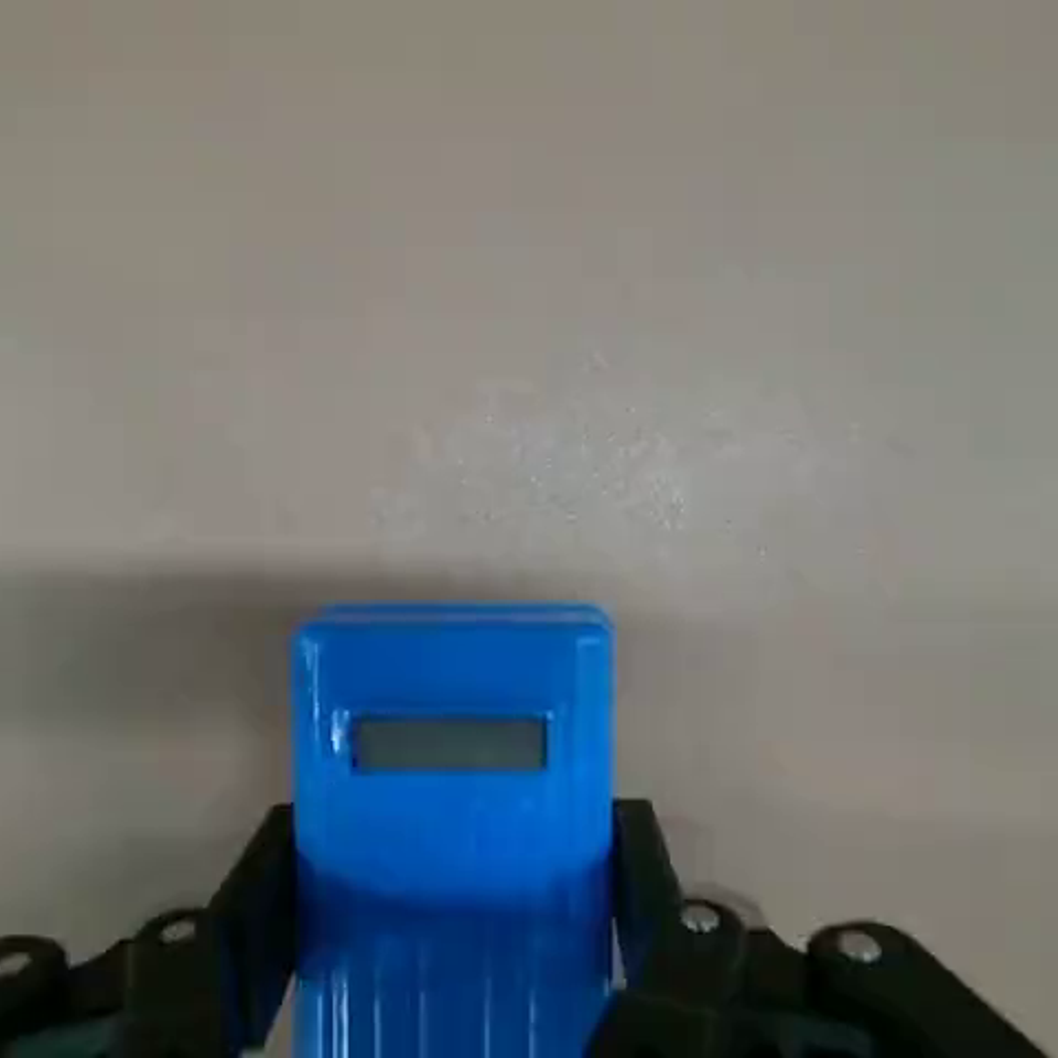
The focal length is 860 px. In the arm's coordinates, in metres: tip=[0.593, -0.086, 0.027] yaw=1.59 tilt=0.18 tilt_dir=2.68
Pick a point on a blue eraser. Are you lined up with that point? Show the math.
Blue eraser: at (455, 774)
Going straight down, the gripper lands at: (467, 831)
Error right in the picture ≈ -0.003 m
Error up in the picture ≈ 0.016 m
Picture right, in the arm's axes = (cos(yaw), sin(yaw)) = (cos(1.59), sin(1.59)) = (-0.019, 1.000)
Picture up, in the arm's axes = (-sin(yaw), cos(yaw)) = (-1.000, -0.019)
Move = error right × picture right + error up × picture up = -0.003 × (-0.019, 1.000) + 0.016 × (-1.000, -0.019) = (-0.016, -0.003) m
Target = tip + move = (0.593, -0.086) + (-0.016, -0.003) = (0.577, -0.089) m
Distance to move = √((-0.016)² + (-0.003)²) = 0.016 m
Lined up (within 0.02 m)? 0.016 < 0.02, so yes
